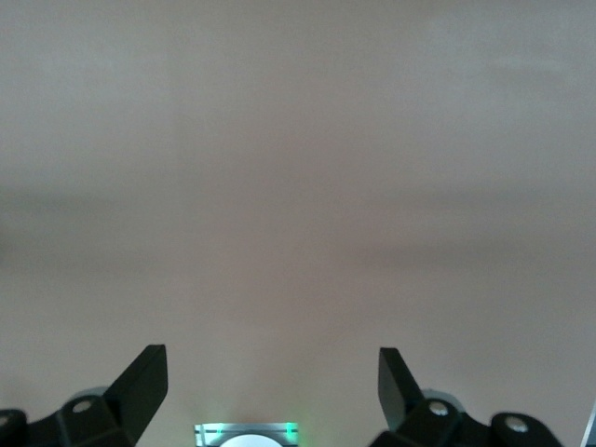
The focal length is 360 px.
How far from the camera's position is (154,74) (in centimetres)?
49.6

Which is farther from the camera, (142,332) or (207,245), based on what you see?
(142,332)

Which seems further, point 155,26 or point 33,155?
point 33,155

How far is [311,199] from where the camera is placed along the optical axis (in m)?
0.554

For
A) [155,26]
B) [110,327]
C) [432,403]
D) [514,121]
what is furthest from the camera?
[110,327]

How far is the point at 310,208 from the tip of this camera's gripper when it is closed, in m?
0.404

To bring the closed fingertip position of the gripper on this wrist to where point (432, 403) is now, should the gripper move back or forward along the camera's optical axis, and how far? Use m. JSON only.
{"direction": "back", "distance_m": 0.058}

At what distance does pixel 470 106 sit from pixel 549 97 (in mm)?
115

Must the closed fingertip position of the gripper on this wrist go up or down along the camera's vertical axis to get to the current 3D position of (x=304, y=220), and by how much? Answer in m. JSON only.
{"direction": "up", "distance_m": 0.067}

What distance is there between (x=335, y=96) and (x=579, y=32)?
343 millimetres

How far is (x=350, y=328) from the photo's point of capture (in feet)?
2.045

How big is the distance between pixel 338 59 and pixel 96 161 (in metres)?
0.381

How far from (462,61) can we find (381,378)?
49.7 cm

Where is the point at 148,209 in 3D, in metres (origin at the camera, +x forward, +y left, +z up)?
(0.553, 0.234, 0.023)

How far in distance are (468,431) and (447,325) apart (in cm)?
57.7

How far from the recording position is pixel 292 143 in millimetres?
528

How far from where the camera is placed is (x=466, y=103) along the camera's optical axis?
1.693ft

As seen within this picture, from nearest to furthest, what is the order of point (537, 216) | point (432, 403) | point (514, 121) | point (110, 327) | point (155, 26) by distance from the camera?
point (432, 403)
point (155, 26)
point (514, 121)
point (537, 216)
point (110, 327)

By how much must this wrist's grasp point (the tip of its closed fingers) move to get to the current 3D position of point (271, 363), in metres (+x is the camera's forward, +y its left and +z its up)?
(0.478, 0.041, -0.188)

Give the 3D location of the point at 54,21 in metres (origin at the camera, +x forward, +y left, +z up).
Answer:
(0.474, 0.326, 0.269)

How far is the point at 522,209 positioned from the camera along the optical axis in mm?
566

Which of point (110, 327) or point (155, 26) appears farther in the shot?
point (110, 327)

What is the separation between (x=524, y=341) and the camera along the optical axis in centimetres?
63.9

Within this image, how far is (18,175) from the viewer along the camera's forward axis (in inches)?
20.99

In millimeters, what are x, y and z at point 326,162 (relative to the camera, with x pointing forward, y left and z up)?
(537, -39, 93)

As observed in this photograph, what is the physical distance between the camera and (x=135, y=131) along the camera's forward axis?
0.518 meters

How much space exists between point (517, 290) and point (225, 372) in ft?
1.732
